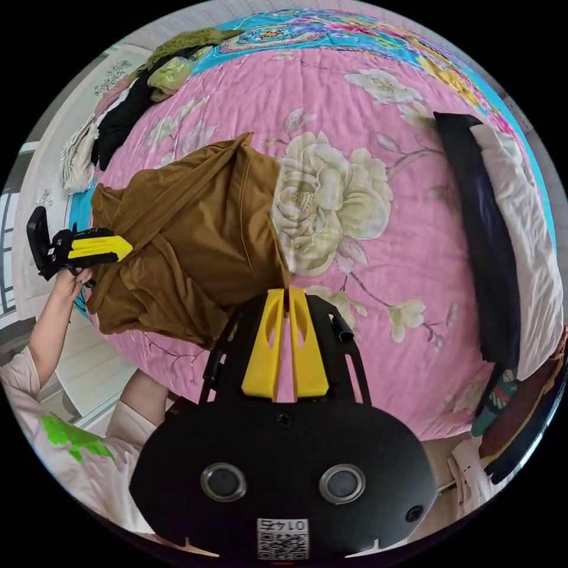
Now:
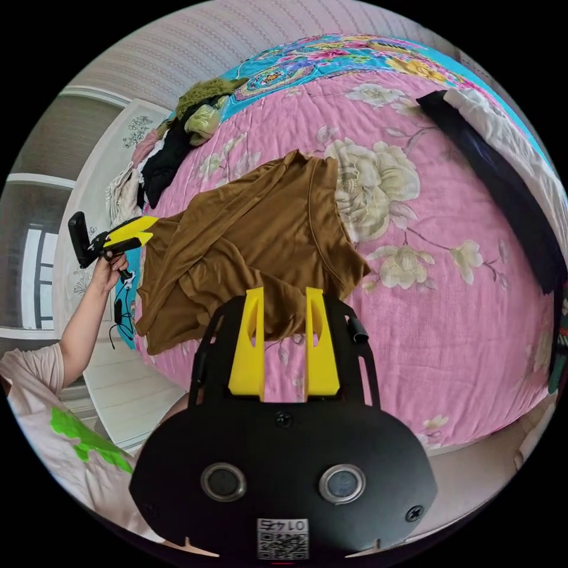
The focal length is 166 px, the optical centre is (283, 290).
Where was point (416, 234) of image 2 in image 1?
[357, 282]
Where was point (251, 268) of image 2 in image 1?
[184, 275]
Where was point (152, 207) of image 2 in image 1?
[102, 169]
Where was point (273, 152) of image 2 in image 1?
[229, 129]
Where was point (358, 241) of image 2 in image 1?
[294, 272]
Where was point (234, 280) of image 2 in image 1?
[169, 285]
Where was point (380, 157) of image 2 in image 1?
[353, 170]
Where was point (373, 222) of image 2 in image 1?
[316, 256]
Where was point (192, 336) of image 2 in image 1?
[138, 327]
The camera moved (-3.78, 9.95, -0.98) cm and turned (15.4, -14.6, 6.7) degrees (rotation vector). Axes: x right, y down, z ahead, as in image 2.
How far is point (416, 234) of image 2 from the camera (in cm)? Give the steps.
In image 1: (357, 282)
Lens distortion: too large to triangulate
Depth ≈ 17.4 cm
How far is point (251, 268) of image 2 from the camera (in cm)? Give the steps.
In image 1: (184, 275)
Lens distortion: too large to triangulate
Depth ≈ 28.9 cm
